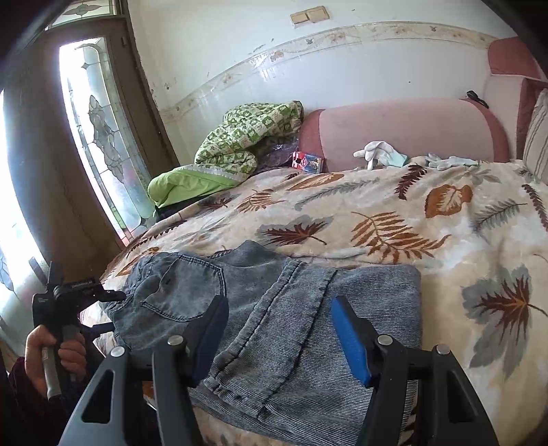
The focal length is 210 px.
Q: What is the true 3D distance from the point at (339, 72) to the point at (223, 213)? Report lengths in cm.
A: 77.5 cm
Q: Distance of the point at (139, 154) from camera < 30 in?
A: no
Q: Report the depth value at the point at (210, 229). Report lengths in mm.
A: 506 mm
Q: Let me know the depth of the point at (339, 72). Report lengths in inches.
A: 25.8 in
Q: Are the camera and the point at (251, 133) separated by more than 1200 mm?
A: no
